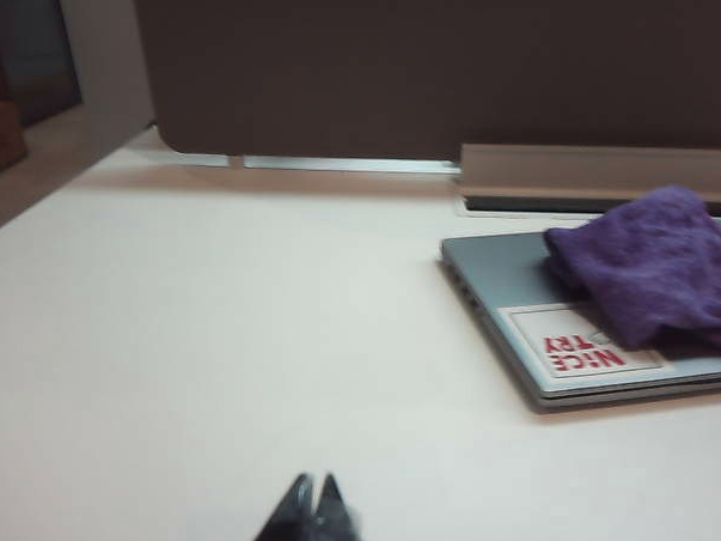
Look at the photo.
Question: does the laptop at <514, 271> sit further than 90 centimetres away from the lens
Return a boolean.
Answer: False

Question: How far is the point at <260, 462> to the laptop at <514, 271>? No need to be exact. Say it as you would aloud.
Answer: Twenty-eight centimetres.

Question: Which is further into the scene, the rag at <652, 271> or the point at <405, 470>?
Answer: The rag at <652, 271>.

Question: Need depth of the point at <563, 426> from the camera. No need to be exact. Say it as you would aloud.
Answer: Thirty-four centimetres.

